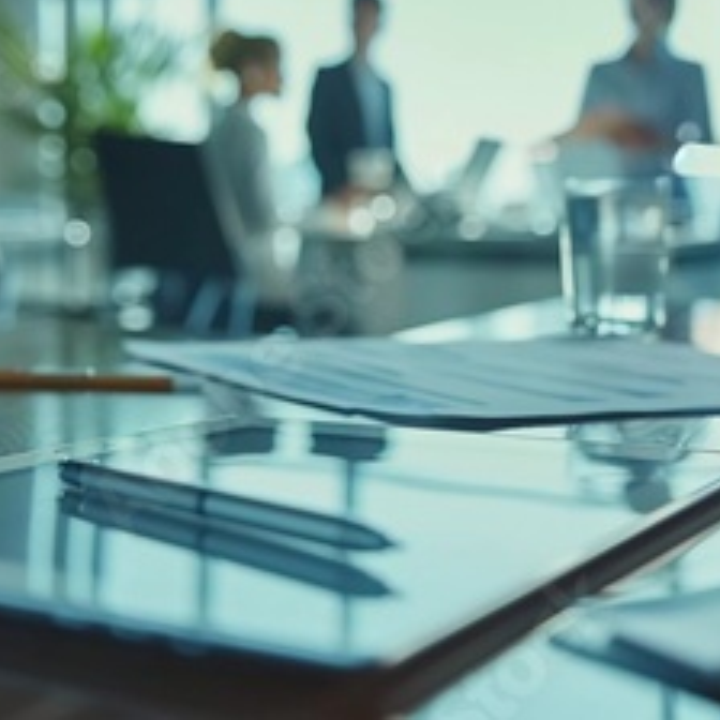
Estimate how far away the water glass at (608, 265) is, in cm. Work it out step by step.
Opposite edges: (614, 178), (614, 336)
Actual size parallel to the image plane ~ 10.3 cm
Size in pixels = 336 - 178 = 158 px
Focal length ~ 1410 px
Distance = focal length * actual size / size in pixels = 1410 * 10.3 / 158 = 91.9 cm
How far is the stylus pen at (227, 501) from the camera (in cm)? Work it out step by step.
Opposite edges: (58, 470), (395, 545)
Actual size parallel to the image plane ~ 8.6 cm
Size in pixels = sqrt((395 - 58)**2 + (545 - 470)**2) = 345 px
Distance = focal length * actual size / size in pixels = 1410 * 8.6 / 345 = 35.1 cm
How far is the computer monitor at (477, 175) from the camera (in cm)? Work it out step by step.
Opposite edges: (496, 139), (462, 214)
Actual size parallel to the image plane ~ 23.4 cm
Size in pixels = sqrt((496 - 462)**2 + (214 - 139)**2) = 82 px
Distance = focal length * actual size / size in pixels = 1410 * 23.4 / 82 = 402.4 cm
